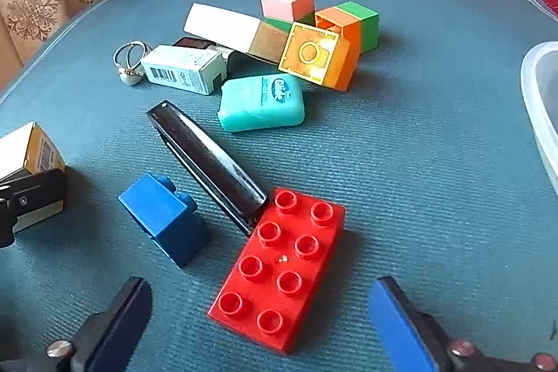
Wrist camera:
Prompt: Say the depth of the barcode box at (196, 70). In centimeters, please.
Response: 21.2 cm

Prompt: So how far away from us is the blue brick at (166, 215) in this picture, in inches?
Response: 5.4 in

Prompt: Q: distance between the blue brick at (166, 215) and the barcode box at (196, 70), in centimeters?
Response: 12.1 cm

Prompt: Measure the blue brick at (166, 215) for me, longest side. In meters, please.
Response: 0.044 m

